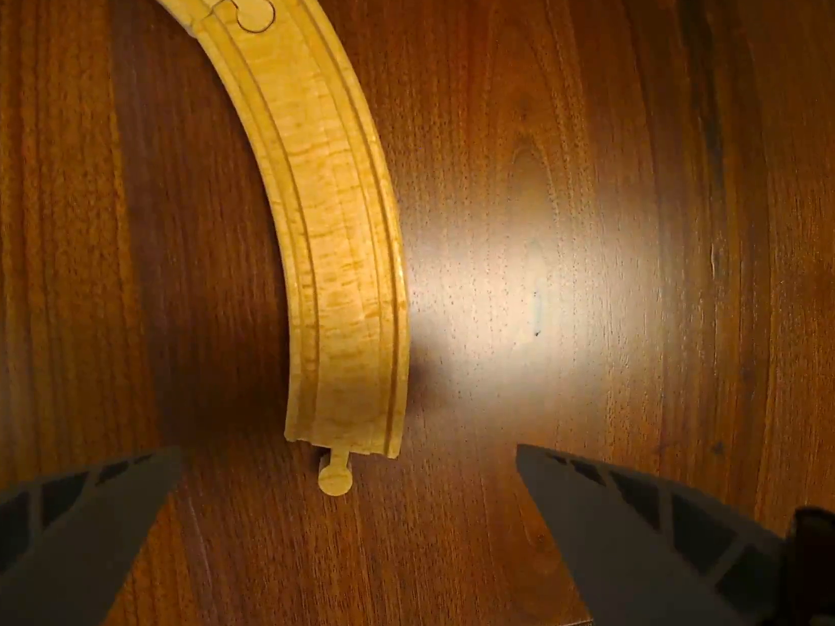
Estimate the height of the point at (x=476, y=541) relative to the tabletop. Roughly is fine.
It's 0 centimeters up.
